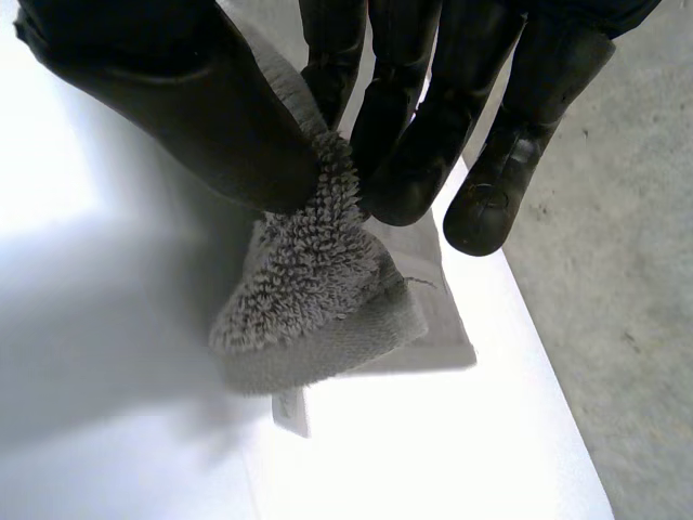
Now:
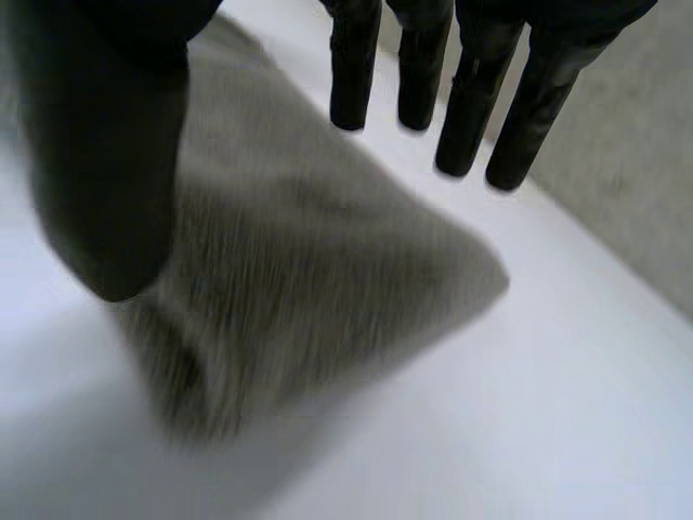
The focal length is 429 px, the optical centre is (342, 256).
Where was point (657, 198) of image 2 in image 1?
[566, 236]
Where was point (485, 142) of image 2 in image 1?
hidden
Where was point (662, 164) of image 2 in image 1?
[582, 206]
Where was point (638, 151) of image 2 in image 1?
[569, 187]
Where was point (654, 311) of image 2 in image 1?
[516, 330]
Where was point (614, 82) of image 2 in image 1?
[575, 115]
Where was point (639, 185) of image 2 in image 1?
[557, 218]
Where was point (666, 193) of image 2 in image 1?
[575, 234]
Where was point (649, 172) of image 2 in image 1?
[569, 210]
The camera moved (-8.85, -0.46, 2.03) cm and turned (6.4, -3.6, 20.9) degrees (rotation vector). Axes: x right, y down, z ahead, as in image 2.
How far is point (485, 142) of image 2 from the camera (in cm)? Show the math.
Match in image 1: hidden, so can't triangulate
Depth ≈ 67.0 cm
